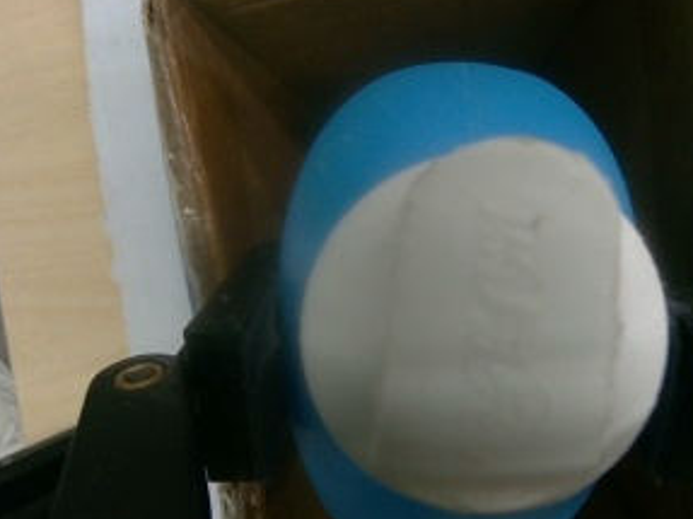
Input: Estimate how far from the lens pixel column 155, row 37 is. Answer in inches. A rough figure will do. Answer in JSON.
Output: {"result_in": 4}
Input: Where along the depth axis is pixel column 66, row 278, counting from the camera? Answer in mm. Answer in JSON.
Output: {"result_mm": 299}
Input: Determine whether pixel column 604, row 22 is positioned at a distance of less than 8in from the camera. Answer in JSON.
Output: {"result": true}
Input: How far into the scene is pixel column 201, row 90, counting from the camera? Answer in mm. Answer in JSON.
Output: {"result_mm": 100}
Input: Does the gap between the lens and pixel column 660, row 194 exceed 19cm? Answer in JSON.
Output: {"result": false}
